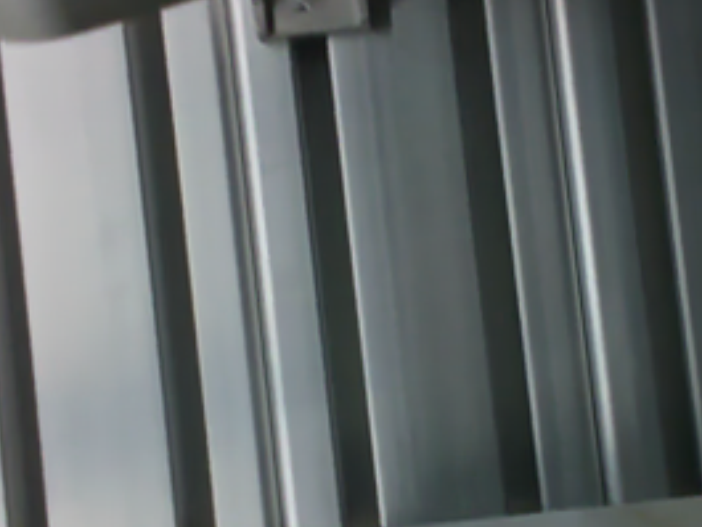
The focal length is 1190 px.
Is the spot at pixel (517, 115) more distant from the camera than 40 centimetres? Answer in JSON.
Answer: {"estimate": false}
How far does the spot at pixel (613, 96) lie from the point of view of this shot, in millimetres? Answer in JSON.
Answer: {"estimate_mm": 293}
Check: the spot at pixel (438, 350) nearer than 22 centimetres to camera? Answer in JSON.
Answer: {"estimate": false}
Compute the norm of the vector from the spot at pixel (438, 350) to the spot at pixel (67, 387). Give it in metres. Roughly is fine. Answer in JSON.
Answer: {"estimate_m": 0.09}
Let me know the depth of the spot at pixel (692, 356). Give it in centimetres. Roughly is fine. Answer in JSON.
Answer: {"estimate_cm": 29}
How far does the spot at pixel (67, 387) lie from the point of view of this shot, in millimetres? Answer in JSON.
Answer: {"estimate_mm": 295}
